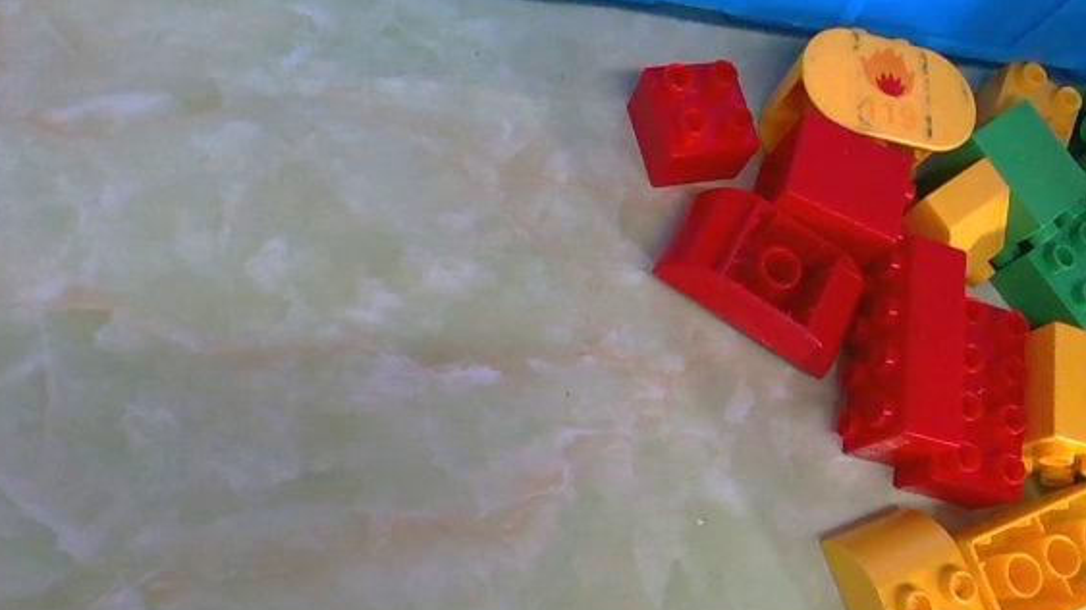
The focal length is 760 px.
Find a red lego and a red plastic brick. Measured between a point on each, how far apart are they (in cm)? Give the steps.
Red lego: at (693, 122), depth ≈ 23.2 cm
Red plastic brick: at (770, 277), depth ≈ 23.2 cm
Gap across the image ≈ 5.3 cm
Depth gap = 23.2 - 23.2 = 0.0 cm
Distance = √(gap across the image² + depth gap²) = √(5.3² + 0.0²) = 5.3 cm
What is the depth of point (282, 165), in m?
0.22
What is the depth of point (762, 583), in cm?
22.3
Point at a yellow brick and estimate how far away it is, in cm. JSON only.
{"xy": [963, 215], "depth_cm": 23.7}
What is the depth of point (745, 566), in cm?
22.3
